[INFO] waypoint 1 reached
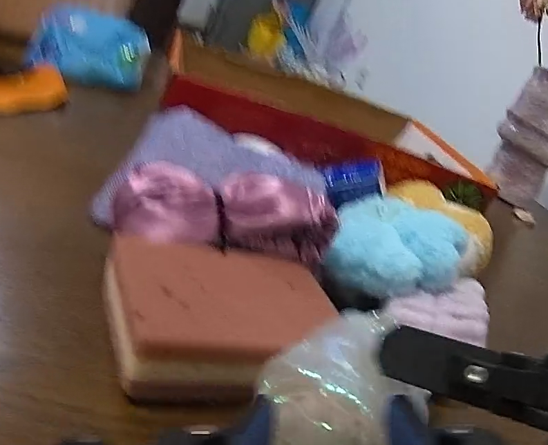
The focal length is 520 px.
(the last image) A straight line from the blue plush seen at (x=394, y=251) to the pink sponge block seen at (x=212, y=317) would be 12.3 centimetres long.
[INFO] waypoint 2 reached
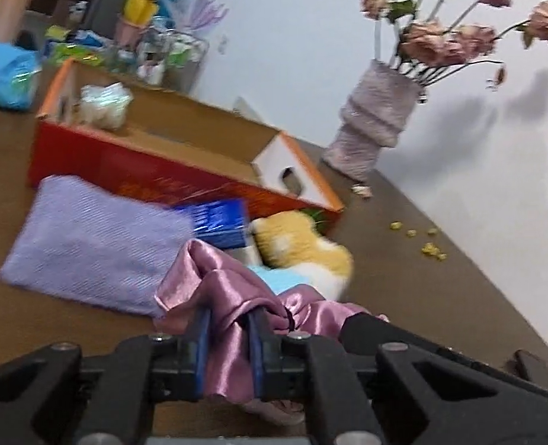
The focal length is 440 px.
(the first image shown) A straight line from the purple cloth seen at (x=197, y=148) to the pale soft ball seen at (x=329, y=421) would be 20.0 centimetres long.
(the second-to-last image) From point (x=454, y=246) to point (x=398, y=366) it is 16.6 centimetres.
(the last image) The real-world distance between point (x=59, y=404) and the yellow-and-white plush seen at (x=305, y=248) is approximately 35.6 centimetres.
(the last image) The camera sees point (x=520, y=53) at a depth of 80.9 centimetres.
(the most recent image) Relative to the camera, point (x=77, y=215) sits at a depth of 29.3 centimetres.
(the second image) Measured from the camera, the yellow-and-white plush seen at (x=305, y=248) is 42.0 centimetres away.
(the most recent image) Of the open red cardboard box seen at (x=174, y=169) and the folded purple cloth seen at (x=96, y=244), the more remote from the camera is the open red cardboard box.
